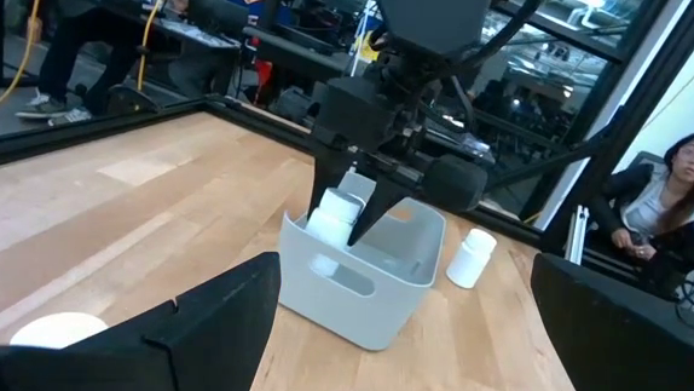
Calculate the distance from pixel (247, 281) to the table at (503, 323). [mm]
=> About 454 millimetres
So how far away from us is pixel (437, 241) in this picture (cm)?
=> About 43.7 centimetres
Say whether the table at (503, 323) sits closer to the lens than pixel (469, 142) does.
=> Yes
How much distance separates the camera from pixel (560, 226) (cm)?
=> About 75.1 centimetres
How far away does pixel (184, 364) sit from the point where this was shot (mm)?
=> About 63 millimetres
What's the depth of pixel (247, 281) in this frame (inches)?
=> About 3.4 inches
